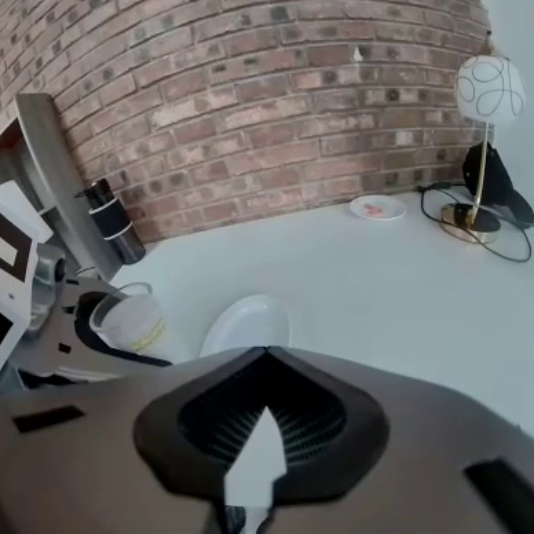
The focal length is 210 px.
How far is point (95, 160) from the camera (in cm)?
48.6
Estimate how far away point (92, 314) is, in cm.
13.0
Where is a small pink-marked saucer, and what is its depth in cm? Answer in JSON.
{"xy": [376, 208], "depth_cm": 51.4}
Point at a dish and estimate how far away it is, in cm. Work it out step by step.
Location: (251, 322)
Edges: (210, 327), (290, 318)
Apparent size = √((290 - 210)² + (327 - 318)²) = 81 px
True size ≈ 12.3 cm
Depth = focal length × true size / apparent size = 210 × 12.3 / 81 = 31.9 cm
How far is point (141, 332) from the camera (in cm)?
12.8
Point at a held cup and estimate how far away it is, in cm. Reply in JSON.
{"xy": [131, 318], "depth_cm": 13.0}
